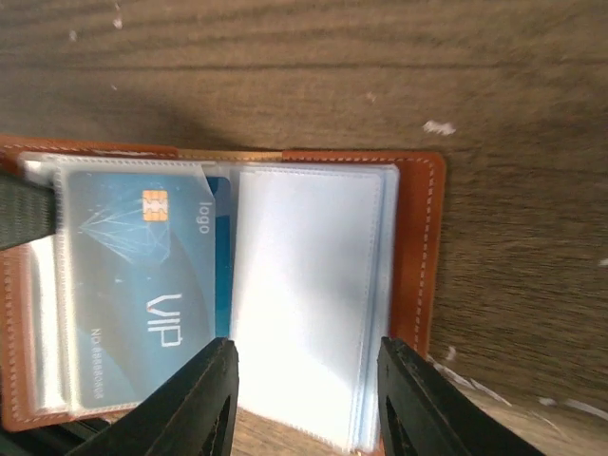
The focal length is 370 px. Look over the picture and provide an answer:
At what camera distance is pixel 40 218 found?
119mm

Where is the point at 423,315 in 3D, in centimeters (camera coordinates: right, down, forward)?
(4.0, 2.9, 12.3)

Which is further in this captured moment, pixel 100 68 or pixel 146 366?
pixel 100 68

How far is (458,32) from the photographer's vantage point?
0.382 ft

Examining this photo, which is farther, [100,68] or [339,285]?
[100,68]

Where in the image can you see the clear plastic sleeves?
(304,286)

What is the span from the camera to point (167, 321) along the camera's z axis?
138mm

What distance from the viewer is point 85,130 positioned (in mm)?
189

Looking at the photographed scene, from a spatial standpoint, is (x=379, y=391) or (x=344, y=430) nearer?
(x=379, y=391)

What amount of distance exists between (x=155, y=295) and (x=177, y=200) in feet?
0.117

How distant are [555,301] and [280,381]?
9.2 cm

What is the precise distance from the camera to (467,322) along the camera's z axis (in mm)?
119

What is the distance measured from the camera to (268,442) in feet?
0.497

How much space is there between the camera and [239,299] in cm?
14.0

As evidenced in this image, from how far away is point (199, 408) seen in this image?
0.070 meters

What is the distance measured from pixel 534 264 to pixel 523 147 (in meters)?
0.035

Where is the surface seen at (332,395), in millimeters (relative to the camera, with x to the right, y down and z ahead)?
(10, 56, 123)

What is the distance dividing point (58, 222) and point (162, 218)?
3.3 cm
